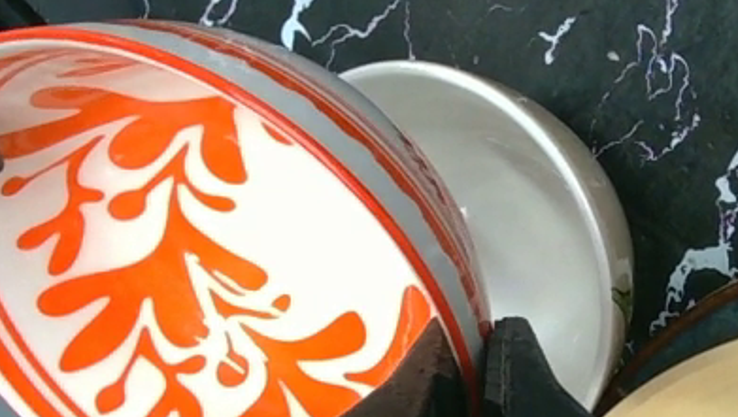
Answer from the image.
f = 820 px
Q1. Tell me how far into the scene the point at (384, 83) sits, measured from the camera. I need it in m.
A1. 0.217 metres

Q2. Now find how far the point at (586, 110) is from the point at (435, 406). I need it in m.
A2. 0.165 metres

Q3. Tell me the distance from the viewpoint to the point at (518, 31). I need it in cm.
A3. 25.5 centimetres

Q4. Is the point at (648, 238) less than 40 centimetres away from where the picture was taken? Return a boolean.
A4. true

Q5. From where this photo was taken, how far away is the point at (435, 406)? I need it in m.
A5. 0.099 metres

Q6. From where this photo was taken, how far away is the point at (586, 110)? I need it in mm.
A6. 244 millimetres

